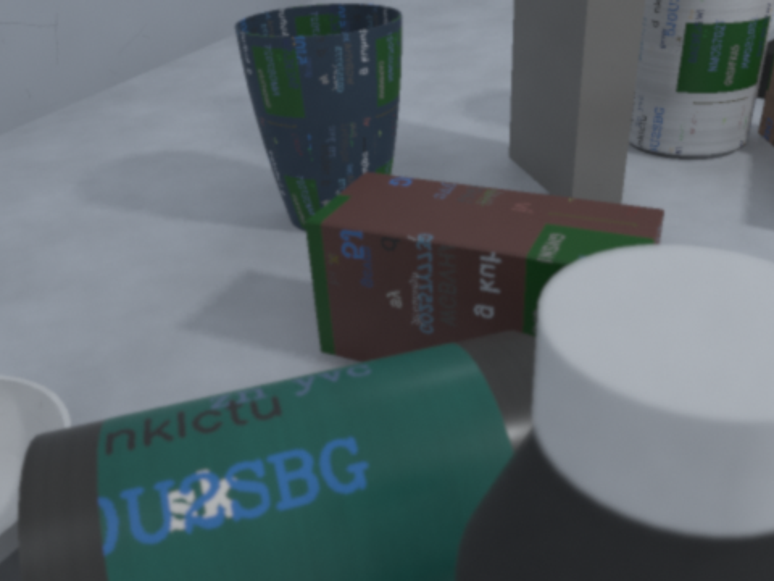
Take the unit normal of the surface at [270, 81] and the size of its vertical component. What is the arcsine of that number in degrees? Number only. 5
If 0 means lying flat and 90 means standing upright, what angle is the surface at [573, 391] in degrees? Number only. 90
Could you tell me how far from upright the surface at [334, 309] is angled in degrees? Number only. 0
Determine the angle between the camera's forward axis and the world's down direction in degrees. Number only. 59
